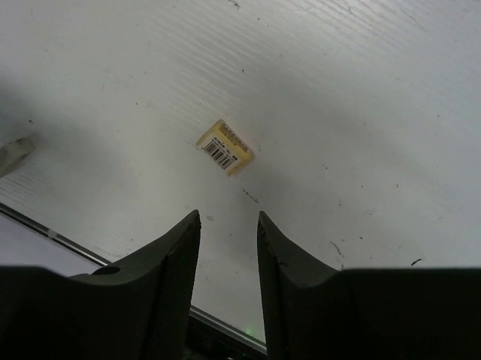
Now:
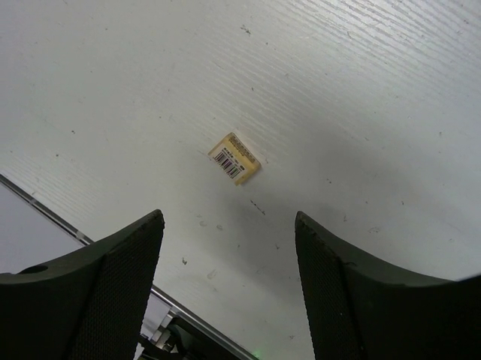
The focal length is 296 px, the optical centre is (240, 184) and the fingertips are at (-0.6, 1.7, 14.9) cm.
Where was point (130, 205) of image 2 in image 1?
[111, 201]
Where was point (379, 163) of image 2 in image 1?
[377, 147]
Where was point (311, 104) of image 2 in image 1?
[307, 88]
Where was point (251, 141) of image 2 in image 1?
[243, 128]
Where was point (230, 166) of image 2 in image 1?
[221, 156]
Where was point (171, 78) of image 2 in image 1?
[147, 58]
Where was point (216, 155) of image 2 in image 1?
[205, 145]
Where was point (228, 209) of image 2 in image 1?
[220, 199]
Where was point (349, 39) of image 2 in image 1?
[350, 15]
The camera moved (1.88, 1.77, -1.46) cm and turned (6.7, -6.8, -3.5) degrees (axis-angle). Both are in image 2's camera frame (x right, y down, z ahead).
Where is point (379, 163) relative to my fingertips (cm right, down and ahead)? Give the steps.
Same point in image 1: (377, 147)
Lens distortion: small
Corrected for the turn = (377, 147) rotated by (-6.7, 6.8, 3.5) degrees = (422, 191)
Shift in x = 422 - 379 = 43 px
Pixels from centre = 422 - 240 = 182 px
Depth = (focal length × move right - pixels from centre × move ahead) / shift = (296 × 1.88 - 182 × (-1.46)) / 43 = (556.48 - (-265.72)) / 43 = 822.2 / 43 = 19.1 cm
Right of the camera = (x - centre x) × depth / focal length = (379 - 240) × 19.1 / 296 = 9.0 cm
Down from the camera = (y - centre y) × depth / focal length = (163 - 184) × 19.1 / 296 = -1.4 cm
Offset = (right, down, depth) - fingertips = (9.0, -1.4, 19.1) - (-0.6, 1.7, 14.9) = (9.6, -3.1, 4.2) cm
Is that point where the fingertips would close? no
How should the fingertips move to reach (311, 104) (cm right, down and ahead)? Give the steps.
Same point in image 1: (307, 88)
Lens distortion: small
Corrected for the turn = (307, 88) rotated by (-6.7, 6.8, 3.5) degrees = (347, 128)
Shift in x = 347 - 311 = 36 px
Pixels from centre = 347 - 240 = 107 px
Depth = (focal length × move right - pixels from centre × move ahead) / shift = (296 × 1.88 - 107 × (-1.46)) / 36 = (556.48 - (-156.22)) / 36 = 712.7 / 36 = 19.8 cm
Right of the camera = (x - centre x) × depth / focal length = (311 - 240) × 19.8 / 296 = 4.7 cm
Down from the camera = (y - centre y) × depth / focal length = (104 - 184) × 19.8 / 296 = -5.4 cm
Offset = (right, down, depth) - fingertips = (4.7, -5.4, 19.8) - (-0.6, 1.7, 14.9) = (5.3, -7.1, 4.9) cm
Is that point where the fingertips would close? no
